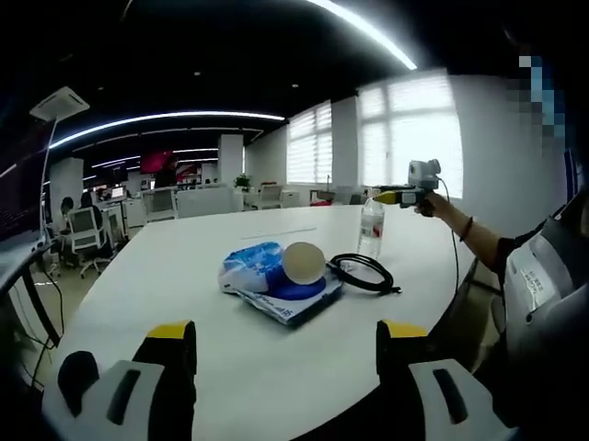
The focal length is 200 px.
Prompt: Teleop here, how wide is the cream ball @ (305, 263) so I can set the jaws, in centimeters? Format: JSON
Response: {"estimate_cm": 7.0}

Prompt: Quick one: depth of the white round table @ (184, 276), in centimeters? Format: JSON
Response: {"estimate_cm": 37.0}

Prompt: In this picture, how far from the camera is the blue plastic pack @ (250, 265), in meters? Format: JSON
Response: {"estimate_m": 0.297}

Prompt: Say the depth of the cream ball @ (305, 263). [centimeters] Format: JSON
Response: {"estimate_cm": 31.9}

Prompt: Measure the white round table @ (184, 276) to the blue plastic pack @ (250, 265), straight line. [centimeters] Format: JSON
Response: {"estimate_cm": 18.7}

